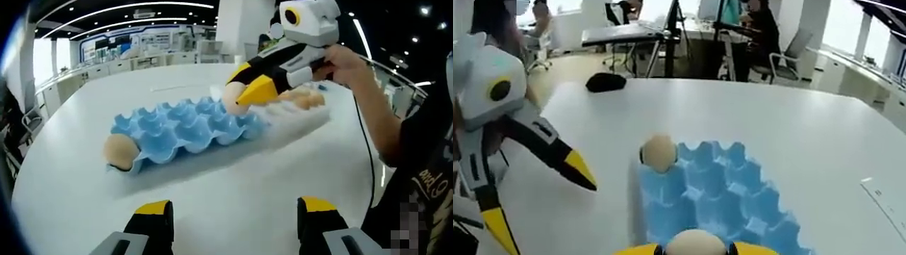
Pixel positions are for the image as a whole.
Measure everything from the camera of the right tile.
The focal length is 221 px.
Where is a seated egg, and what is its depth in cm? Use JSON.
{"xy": [659, 152], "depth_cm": 24.3}
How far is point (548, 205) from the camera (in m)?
0.20
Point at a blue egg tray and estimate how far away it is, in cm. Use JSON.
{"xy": [723, 197], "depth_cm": 21.4}
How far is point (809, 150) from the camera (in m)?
0.37
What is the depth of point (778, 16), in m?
3.98
